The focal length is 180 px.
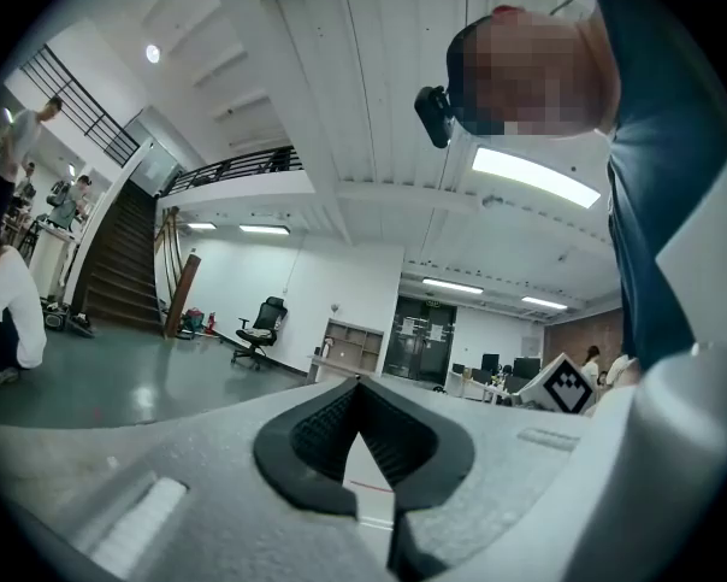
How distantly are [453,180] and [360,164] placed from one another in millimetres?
1033

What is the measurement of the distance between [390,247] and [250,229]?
2676mm

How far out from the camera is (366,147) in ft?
5.12

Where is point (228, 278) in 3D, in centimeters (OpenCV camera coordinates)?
(-299.5, -26.3, 347.2)

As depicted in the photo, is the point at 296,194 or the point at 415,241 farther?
the point at 415,241

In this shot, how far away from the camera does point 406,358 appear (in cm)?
505.1

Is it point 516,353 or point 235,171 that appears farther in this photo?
point 516,353

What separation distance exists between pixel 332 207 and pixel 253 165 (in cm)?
215.5

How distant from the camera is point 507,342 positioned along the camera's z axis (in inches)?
181.65

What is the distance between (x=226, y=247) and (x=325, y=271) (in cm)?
279.6

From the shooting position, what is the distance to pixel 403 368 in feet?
16.32

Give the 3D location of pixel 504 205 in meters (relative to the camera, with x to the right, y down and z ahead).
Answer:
(1.642, -0.990, 1.682)

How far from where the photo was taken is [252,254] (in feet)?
11.66

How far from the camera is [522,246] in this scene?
2.26 metres

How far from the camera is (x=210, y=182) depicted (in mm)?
3050

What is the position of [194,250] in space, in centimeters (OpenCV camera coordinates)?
(-477.3, -115.1, 395.8)

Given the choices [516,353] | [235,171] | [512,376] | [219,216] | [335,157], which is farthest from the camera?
[516,353]

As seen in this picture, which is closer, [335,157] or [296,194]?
[335,157]

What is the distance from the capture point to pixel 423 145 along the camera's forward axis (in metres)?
1.39

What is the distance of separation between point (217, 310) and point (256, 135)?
18.836ft

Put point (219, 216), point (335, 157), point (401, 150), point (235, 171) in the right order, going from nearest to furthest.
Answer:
point (401, 150)
point (335, 157)
point (235, 171)
point (219, 216)

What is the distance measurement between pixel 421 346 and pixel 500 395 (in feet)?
9.23

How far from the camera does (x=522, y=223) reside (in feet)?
5.82
